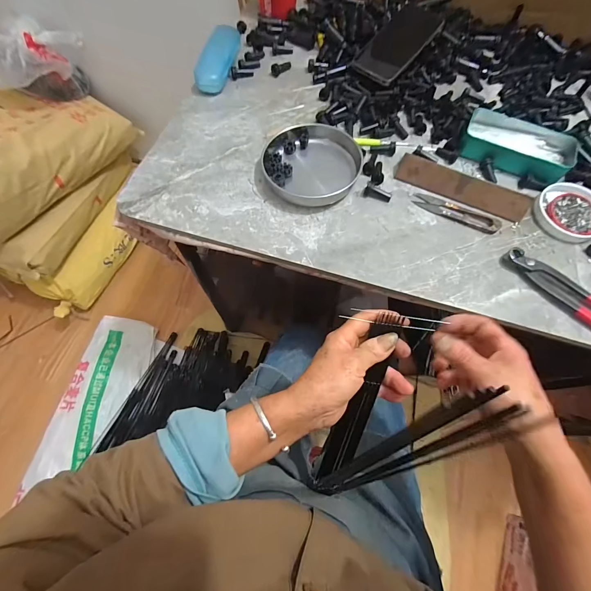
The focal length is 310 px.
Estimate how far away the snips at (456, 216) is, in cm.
42.8
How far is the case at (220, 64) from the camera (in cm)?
53.0
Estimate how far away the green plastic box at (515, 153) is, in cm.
45.9
